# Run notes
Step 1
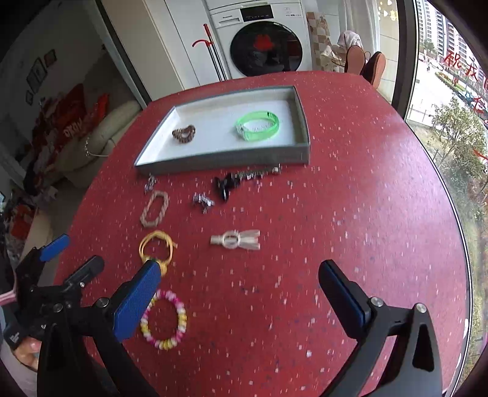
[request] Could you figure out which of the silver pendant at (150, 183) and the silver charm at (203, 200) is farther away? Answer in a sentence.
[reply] The farther one is the silver pendant.
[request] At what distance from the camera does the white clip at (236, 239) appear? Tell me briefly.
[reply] Depth: 21.0 cm.
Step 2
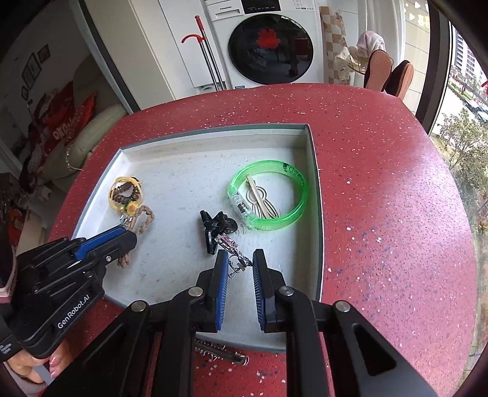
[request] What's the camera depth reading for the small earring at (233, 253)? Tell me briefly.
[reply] Looks like 13.1 cm.
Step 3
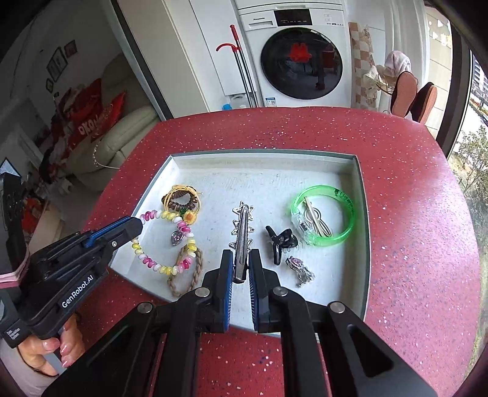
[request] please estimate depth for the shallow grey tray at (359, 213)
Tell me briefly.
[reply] Around 17.0 cm.
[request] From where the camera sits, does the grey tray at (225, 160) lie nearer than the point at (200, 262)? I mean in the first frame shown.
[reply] no
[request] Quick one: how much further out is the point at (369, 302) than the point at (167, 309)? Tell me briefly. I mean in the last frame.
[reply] Something like 6.4 cm.
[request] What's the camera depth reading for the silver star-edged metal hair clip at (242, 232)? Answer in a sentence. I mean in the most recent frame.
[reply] I'd say 13.8 cm.
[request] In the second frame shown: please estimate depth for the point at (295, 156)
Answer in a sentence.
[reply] It's 20.4 cm away.
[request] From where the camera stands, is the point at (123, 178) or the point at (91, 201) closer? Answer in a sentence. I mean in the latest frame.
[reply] The point at (123, 178) is nearer.
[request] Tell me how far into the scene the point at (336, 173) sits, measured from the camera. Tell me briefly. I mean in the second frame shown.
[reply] Somewhere near 18.4 cm.
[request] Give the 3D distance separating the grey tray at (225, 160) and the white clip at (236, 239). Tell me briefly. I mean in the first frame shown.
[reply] Around 11.6 cm.
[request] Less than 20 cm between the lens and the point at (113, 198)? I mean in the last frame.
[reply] no
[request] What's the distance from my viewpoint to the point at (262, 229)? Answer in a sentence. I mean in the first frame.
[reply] The depth is 21.1 cm.
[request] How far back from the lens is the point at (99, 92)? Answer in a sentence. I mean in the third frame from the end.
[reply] It's about 110.7 cm away.
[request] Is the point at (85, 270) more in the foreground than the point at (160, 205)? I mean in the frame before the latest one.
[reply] yes
